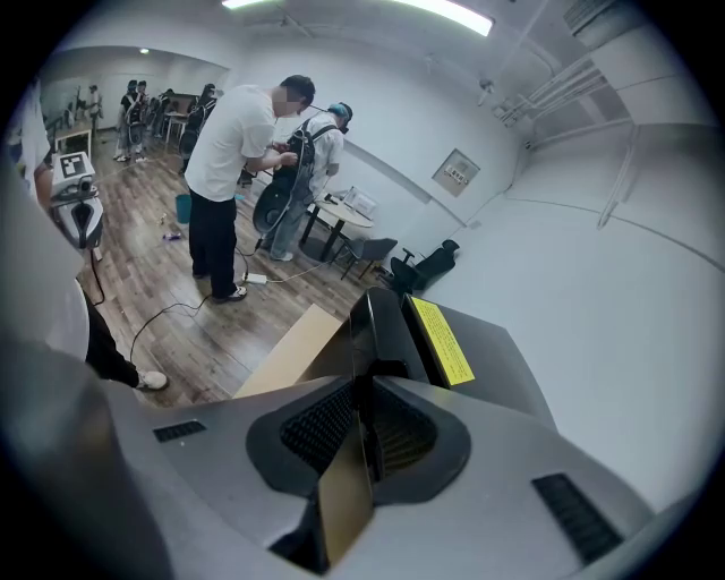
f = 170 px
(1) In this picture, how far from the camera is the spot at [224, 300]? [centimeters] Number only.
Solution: 116.2
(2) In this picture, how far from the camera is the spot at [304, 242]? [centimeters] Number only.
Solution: 227.8
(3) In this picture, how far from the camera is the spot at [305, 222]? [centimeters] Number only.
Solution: 261.3
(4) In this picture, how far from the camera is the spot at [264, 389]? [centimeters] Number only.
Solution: 40.8
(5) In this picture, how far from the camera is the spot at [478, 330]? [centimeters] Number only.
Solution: 20.6
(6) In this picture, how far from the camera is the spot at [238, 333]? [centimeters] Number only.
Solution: 109.1
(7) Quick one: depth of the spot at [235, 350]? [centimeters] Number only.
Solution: 100.1
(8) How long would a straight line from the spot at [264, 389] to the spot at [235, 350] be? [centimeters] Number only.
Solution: 87.0
